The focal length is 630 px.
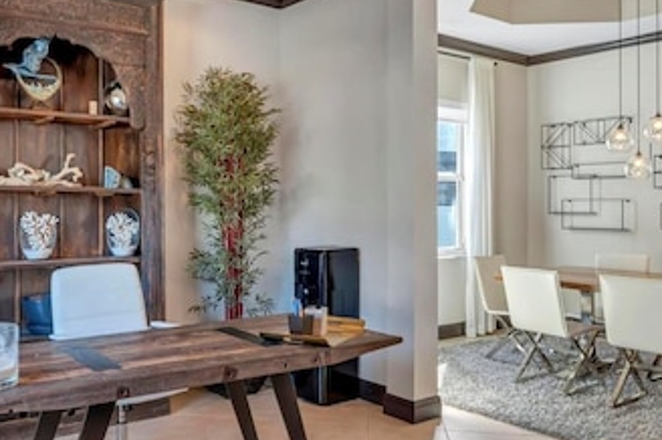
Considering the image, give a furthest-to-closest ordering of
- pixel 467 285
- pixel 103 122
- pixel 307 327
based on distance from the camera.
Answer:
pixel 467 285, pixel 103 122, pixel 307 327

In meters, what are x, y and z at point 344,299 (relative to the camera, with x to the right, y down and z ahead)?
(0.07, 0.56, 4.41)

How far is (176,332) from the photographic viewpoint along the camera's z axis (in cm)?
287

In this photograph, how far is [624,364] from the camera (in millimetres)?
4703

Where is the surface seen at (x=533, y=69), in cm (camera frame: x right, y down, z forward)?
(231, -174, 778)

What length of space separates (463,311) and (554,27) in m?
2.95

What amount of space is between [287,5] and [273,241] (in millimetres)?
1858

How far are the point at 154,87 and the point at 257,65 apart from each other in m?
1.17

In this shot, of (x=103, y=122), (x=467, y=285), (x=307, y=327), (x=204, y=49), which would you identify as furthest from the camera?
(x=467, y=285)

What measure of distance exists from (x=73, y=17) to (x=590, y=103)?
5.66 meters

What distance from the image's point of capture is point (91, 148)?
4135 millimetres

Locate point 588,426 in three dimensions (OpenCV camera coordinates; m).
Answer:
(1.53, 1.26, 4.02)

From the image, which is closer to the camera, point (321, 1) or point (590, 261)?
point (321, 1)

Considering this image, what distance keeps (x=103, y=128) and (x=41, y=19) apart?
33.7 inches

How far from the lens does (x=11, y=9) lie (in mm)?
3373

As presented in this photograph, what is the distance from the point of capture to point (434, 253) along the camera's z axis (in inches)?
164

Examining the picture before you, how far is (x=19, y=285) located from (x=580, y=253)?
236 inches

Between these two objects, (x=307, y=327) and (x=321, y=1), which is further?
(x=321, y=1)

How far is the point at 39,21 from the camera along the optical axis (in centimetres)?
349

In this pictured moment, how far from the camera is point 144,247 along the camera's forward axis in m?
3.96

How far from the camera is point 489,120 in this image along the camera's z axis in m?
7.18

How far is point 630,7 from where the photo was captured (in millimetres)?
6215

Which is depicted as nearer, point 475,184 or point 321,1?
point 321,1
